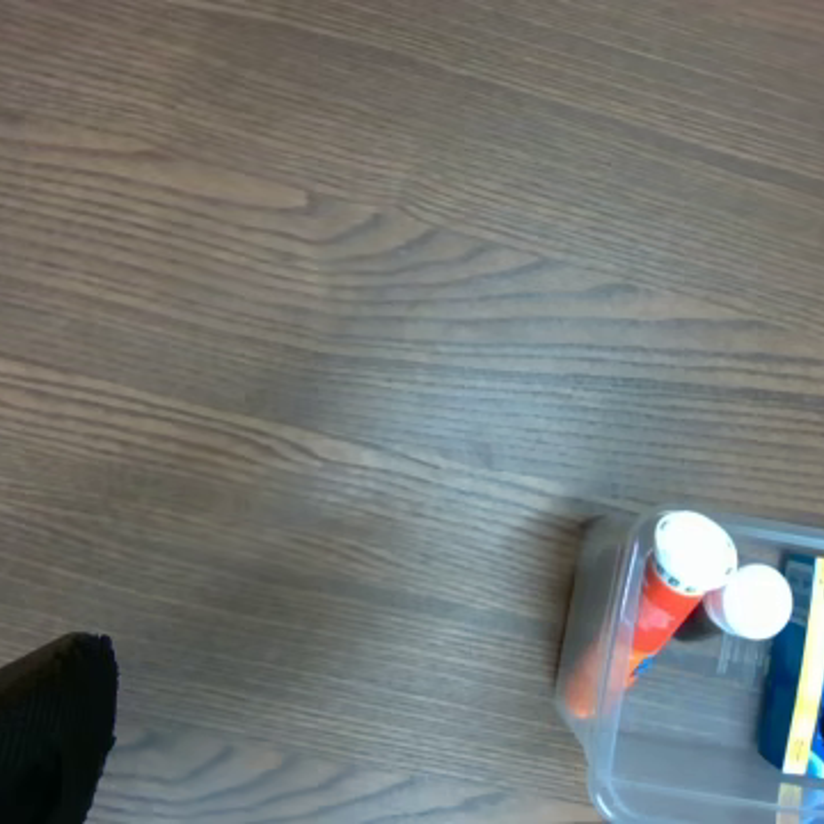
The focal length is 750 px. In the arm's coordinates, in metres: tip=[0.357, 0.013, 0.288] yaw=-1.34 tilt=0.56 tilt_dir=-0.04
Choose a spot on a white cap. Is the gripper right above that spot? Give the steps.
White cap: pixel (747, 607)
Where the gripper would land: (366, 524)
Error right in the image: about 0.146 m
Error up in the image: about -0.025 m
Image right, in the arm's axes = (cos(yaw), sin(yaw)) = (cos(-1.34), sin(-1.34)) = (0.229, -0.973)
Image up, in the arm's axes = (-sin(yaw), cos(yaw)) = (0.973, 0.229)
Move = error right * image right + error up * image up = 0.146 * (0.229, -0.973) + (-0.025) * (0.973, 0.229) = (0.009, -0.148) m
New position = tip + move = (0.357, 0.013) + (0.009, -0.148) = (0.366, -0.135) m
Distance to move = sqrt(0.009^2 + (-0.148)^2) = 0.148 m
Lined up (within 0.02 m)? 0.148 >= 0.02, so no
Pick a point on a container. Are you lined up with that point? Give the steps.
Container: pixel (676, 765)
Where the gripper would land: (366, 524)
Error right in the image: about 0.169 m
Error up in the image: about -0.129 m
Image right, in the arm's axes = (cos(yaw), sin(yaw)) = (cos(-1.34), sin(-1.34)) = (0.229, -0.973)
Image up, in the arm's axes = (-sin(yaw), cos(yaw)) = (0.973, 0.229)
Move = error right * image right + error up * image up = 0.169 * (0.229, -0.973) + (-0.129) * (0.973, 0.229) = (-0.087, -0.194) m
New position = tip + move = (0.357, 0.013) + (-0.087, -0.194) = (0.270, -0.181) m
Distance to move = sqrt((-0.087)^2 + (-0.194)^2) = 0.213 m
Lined up (within 0.02 m)? 0.213 >= 0.02, so no
